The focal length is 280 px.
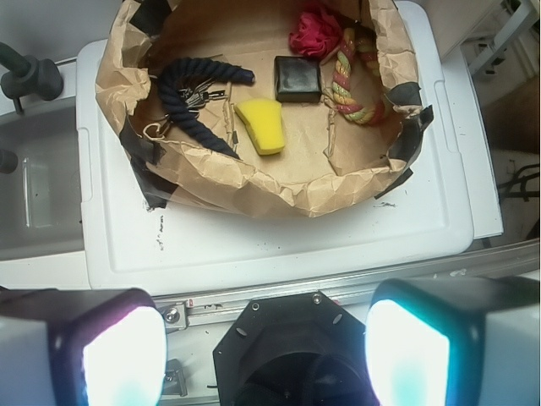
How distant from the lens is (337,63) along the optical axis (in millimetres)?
283

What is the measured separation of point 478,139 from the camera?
0.955 feet

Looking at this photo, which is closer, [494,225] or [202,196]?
[202,196]

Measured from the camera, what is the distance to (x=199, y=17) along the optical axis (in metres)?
0.290

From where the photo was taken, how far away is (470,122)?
0.957ft

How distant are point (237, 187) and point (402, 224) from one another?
7.73 inches

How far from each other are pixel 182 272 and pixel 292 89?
222 mm

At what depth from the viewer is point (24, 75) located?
0.946 ft

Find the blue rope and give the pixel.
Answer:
(182,105)

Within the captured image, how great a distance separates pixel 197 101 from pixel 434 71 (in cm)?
26.4

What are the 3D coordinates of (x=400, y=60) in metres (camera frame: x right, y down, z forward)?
(0.107, -0.109, 0.199)

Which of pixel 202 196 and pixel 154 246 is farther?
pixel 154 246

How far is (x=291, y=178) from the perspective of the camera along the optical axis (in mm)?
291

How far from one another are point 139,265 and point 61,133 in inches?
7.80

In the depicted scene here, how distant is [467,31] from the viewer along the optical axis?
243 millimetres

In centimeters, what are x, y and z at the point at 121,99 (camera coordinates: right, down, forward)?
(-10.0, -7.9, 20.0)

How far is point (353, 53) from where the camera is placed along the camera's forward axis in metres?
0.280

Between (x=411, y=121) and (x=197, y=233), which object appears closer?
(x=411, y=121)
